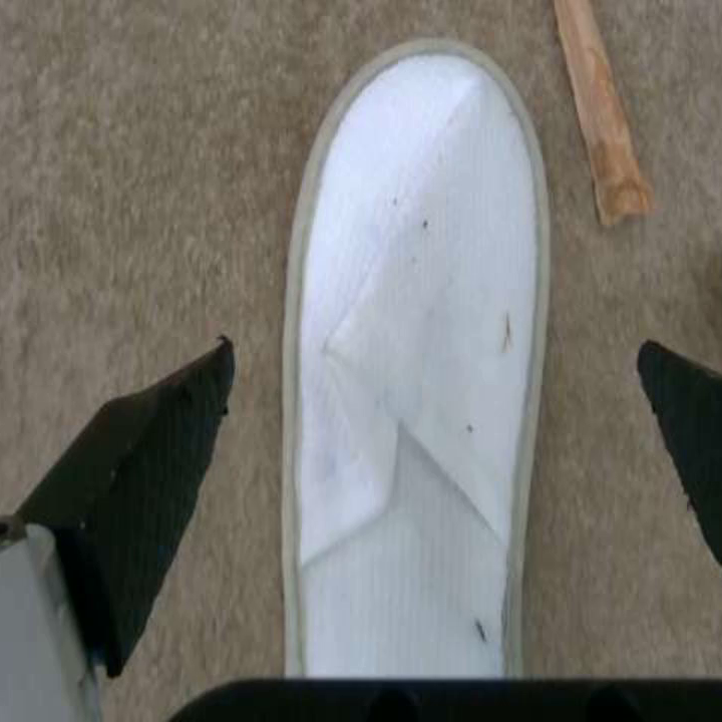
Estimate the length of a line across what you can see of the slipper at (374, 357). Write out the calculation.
Real size ≈ 10.3 cm
Edges: (284, 353), (541, 366)
Size in pixels = sqrt((541 - 284)^2 + (366 - 353)^2) = 257 px
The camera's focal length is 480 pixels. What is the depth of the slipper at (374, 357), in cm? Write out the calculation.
Distance = focal length * real size / size in pixels = 480 * 10.3 / 257 = 19.2 cm
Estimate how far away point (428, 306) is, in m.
0.177
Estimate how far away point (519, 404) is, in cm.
19.1
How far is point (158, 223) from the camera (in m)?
0.202
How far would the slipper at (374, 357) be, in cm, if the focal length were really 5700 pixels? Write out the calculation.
Distance = focal length * real size / size in pixels = 5700 * 10.3 / 257 = 228.4 cm
